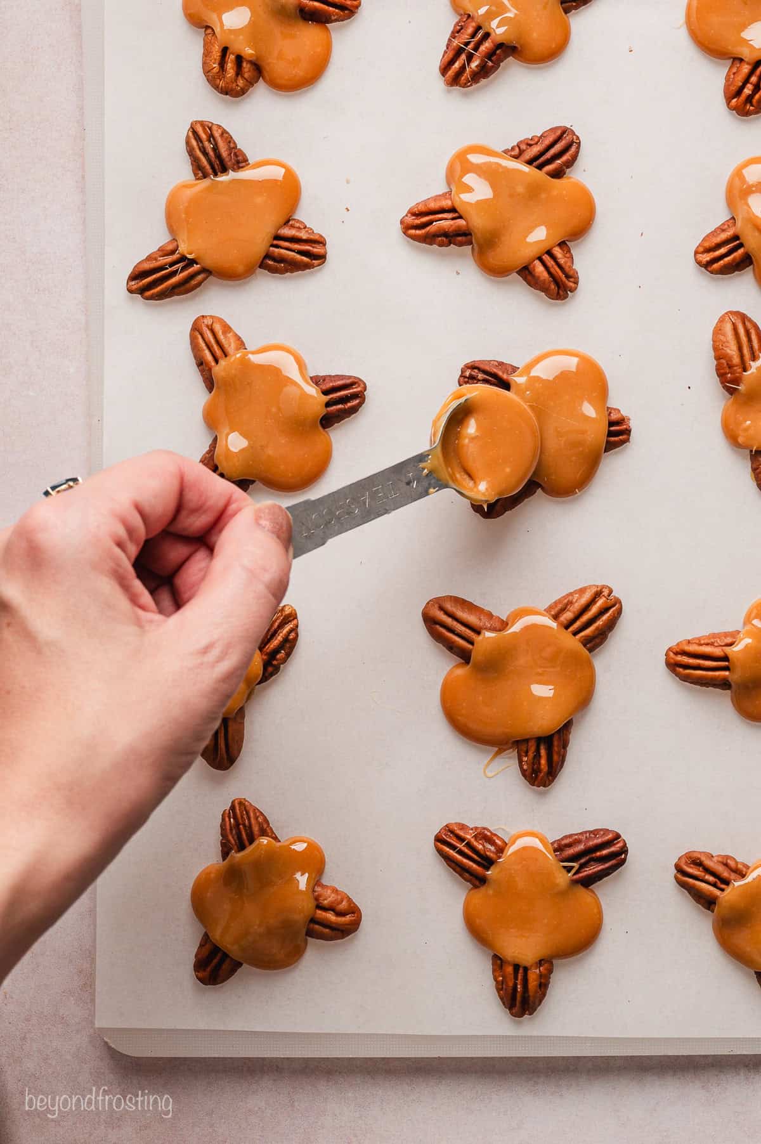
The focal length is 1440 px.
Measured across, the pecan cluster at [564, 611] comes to 63 millimeters.
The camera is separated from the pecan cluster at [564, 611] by 482 millimeters.
